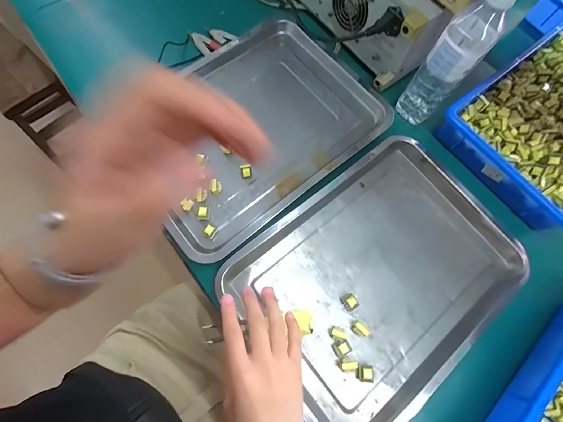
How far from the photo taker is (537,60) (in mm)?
494

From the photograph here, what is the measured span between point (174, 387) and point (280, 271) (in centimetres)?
23.1

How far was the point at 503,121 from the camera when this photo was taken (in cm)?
45.2

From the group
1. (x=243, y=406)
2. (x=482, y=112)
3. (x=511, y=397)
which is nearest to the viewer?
(x=243, y=406)

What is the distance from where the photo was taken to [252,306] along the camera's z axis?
1.028 ft

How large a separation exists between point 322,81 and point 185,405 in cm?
54.9

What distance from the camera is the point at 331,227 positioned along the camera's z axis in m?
0.429

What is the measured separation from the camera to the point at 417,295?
40.9 cm

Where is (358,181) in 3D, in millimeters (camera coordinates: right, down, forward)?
(122, -46, 450)

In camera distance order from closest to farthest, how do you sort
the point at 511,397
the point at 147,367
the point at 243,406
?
the point at 243,406 → the point at 511,397 → the point at 147,367

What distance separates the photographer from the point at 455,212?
0.441 meters

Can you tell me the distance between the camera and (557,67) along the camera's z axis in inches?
19.28

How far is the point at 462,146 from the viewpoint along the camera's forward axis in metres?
0.457

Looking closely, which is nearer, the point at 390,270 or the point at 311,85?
the point at 390,270

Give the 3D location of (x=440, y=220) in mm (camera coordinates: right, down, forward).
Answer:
(244, 15, 437)

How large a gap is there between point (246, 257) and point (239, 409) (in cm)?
17.7

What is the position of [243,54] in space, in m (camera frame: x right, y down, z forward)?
(-0.068, -0.278, 0.505)

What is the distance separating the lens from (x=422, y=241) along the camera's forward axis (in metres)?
0.431

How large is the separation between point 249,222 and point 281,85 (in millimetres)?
260

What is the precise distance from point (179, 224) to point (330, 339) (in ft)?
0.867

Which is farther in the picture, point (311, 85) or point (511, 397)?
point (311, 85)

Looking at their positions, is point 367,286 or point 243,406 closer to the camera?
point 243,406

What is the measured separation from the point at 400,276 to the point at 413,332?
76 millimetres
